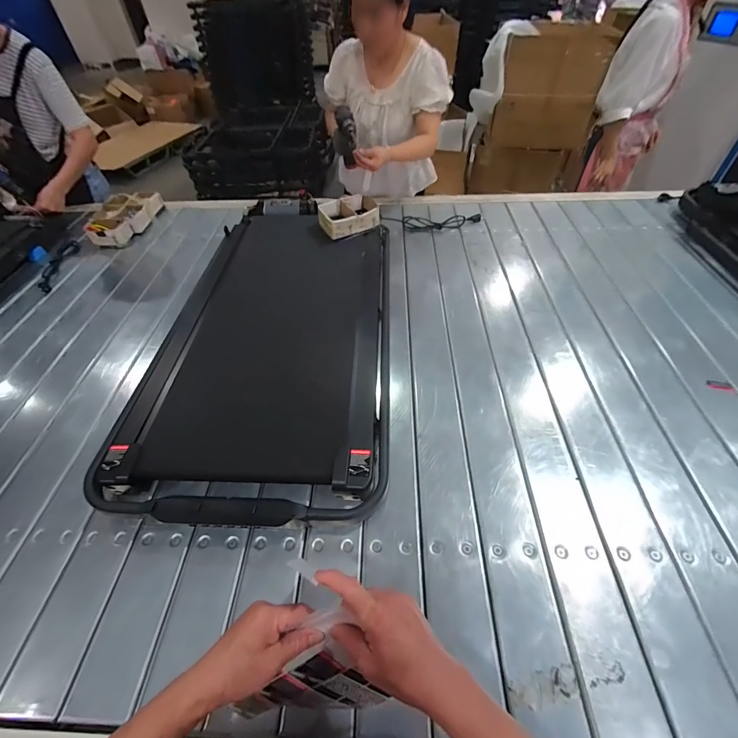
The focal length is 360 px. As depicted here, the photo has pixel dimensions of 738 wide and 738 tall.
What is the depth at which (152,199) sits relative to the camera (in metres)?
1.494

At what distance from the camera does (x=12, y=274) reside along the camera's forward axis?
1.227 m

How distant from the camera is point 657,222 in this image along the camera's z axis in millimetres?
1317

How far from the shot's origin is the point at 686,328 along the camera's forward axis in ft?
3.209

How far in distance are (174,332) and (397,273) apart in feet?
2.162

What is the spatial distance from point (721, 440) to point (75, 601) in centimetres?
121.6

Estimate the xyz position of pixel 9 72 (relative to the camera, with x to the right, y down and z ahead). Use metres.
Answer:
(-1.299, -1.071, 1.298)

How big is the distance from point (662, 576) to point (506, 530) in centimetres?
23.6

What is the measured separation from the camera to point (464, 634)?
0.530m

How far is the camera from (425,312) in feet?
3.352

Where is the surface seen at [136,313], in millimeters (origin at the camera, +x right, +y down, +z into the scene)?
(-691, -165, 1069)

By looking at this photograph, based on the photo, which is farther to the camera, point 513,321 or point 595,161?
point 595,161

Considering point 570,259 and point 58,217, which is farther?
point 58,217

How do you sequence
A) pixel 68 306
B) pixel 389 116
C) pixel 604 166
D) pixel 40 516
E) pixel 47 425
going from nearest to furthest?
1. pixel 40 516
2. pixel 47 425
3. pixel 68 306
4. pixel 389 116
5. pixel 604 166

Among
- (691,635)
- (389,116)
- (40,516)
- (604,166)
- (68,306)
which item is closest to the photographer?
(691,635)

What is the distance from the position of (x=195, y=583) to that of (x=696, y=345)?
1.266 m

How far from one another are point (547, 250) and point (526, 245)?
70 millimetres

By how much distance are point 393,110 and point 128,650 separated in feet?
5.301

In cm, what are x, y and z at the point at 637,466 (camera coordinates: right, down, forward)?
(53.7, 19.4, 71.7)

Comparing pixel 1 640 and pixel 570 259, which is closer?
pixel 1 640

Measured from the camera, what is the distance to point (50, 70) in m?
1.295

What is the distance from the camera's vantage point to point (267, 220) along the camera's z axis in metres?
1.230

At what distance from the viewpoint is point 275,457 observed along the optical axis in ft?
2.367
